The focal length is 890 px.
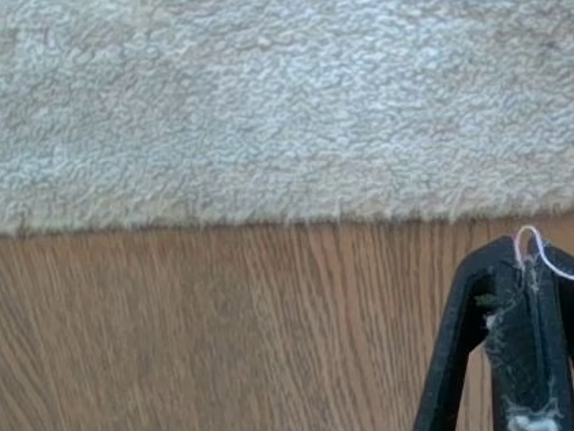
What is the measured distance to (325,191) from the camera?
0.434m

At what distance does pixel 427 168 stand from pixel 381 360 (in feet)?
0.403

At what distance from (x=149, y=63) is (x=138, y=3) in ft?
0.089

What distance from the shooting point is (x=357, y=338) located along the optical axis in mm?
480

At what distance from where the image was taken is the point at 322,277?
0.473 m

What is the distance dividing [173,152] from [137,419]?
0.166 meters

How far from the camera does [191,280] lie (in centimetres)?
48.9

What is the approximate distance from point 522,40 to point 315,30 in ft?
0.310

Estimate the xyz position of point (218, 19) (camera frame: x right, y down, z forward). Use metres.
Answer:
(-0.029, -0.089, 0.434)

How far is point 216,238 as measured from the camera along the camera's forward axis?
477mm

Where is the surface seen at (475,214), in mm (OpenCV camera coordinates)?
(89, 0, 417)

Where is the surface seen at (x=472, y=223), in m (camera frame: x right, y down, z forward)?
(0.095, 0.004, 0.448)

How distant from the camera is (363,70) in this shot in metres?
0.416

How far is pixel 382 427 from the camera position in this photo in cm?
49.5

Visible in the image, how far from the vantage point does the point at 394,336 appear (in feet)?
1.561

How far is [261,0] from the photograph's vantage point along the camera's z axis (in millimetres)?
426

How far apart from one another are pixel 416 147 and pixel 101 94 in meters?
0.156

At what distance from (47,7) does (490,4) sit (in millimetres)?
206
